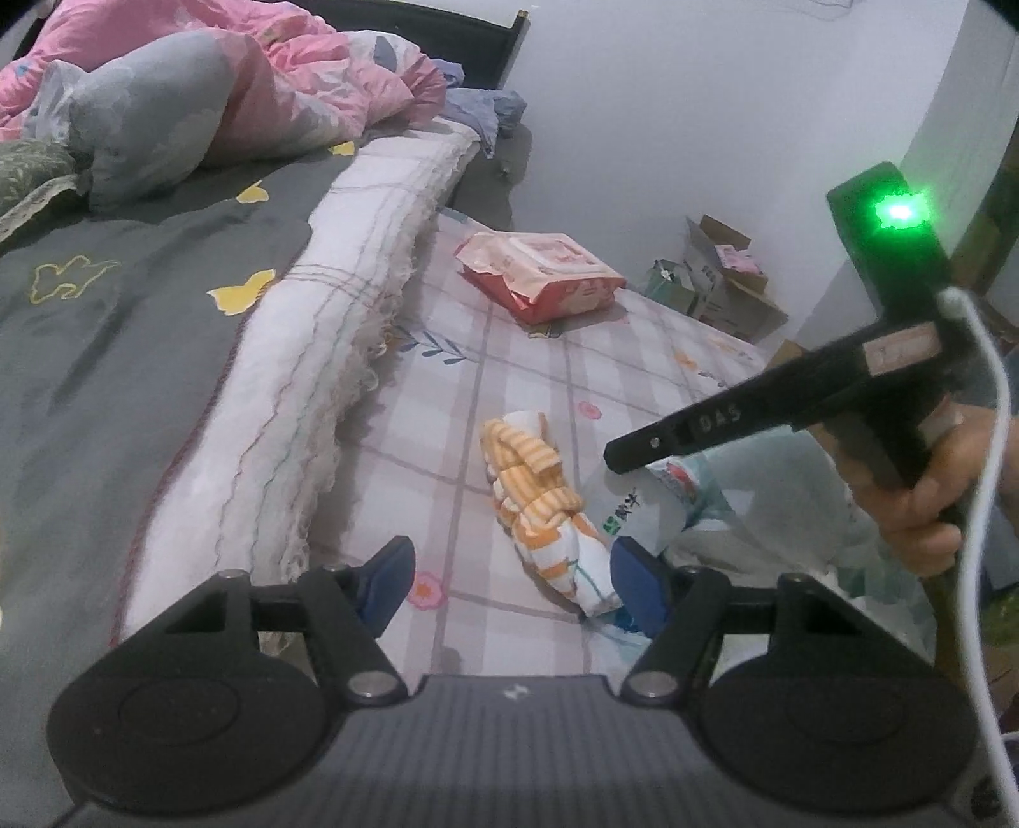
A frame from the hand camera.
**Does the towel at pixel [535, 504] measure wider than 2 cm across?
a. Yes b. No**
a. Yes

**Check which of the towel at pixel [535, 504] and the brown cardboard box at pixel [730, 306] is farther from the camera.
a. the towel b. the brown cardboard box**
b. the brown cardboard box

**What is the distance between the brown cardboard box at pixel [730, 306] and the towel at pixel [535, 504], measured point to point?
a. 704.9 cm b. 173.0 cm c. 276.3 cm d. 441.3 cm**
b. 173.0 cm

